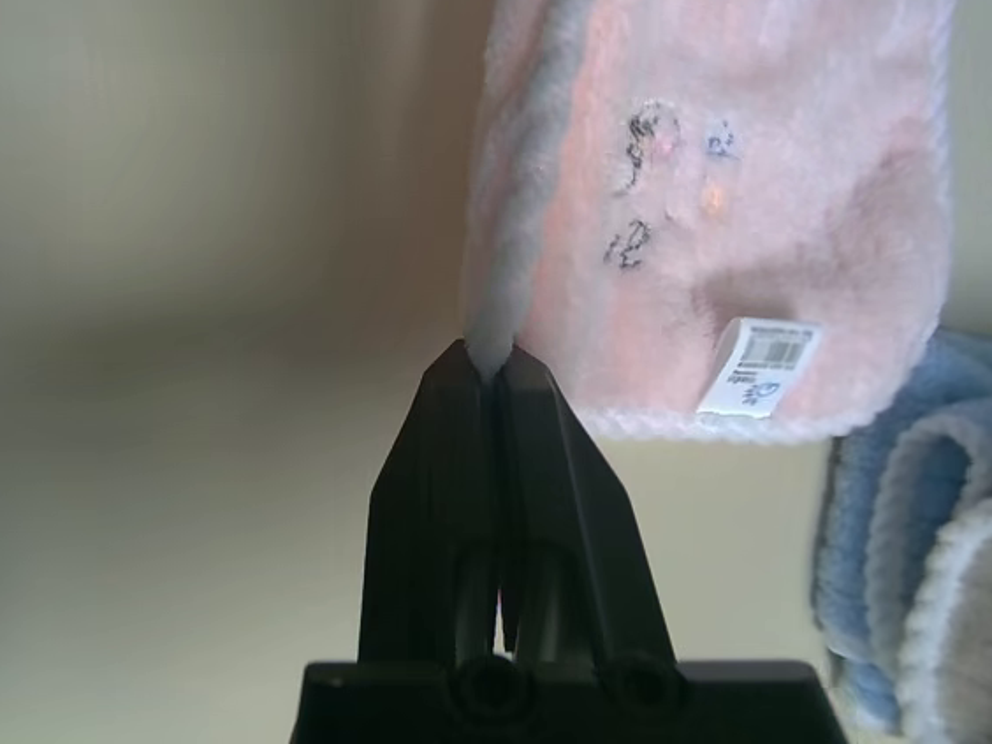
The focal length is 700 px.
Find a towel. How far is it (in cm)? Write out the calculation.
Location: (920, 466)
Opposite edges: (840, 656), (972, 337)
Size in pixels = sqrt((972 - 840)**2 + (656 - 337)**2) = 345 px
Actual size ~ 11.0 cm
Depth = focal length * actual size / size in pixels = 700 * 11.0 / 345 = 22.3 cm
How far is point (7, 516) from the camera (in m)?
0.16
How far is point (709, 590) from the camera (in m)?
0.22
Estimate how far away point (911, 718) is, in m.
0.20
